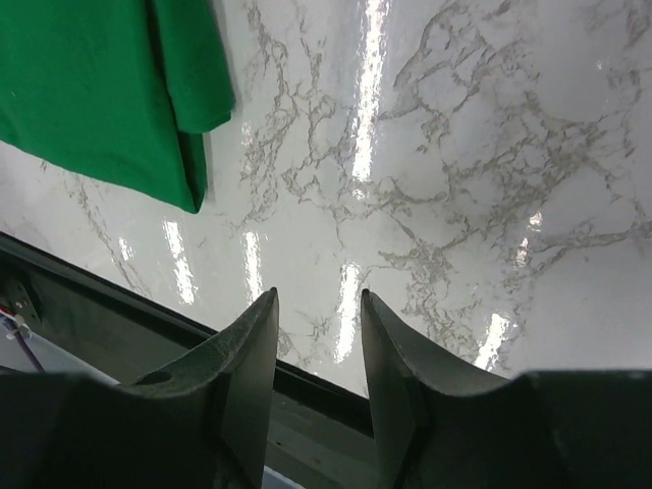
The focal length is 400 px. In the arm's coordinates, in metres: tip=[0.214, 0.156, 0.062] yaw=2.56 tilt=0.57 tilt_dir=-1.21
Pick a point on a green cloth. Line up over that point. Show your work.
Green cloth: pixel (114, 86)
Spot straight below the gripper: (371, 237)
Error right in the image ≈ -0.123 m
Error up in the image ≈ 0.064 m
Image right, in the arm's axes = (cos(yaw), sin(yaw)) = (cos(2.56), sin(2.56)) = (-0.836, 0.549)
Image up, in the arm's axes = (-sin(yaw), cos(yaw)) = (-0.549, -0.836)
Move = error right × image right + error up × image up = -0.123 × (-0.836, 0.549) + 0.064 × (-0.549, -0.836) = (0.068, -0.121) m
Target = tip + move = (0.214, 0.156) + (0.068, -0.121) = (0.282, 0.035) m
Length of the move = √(0.068² + (-0.121)²) = 0.139 m
Already lined up (within 0.02 m)? 0.139 ≥ 0.02, so no
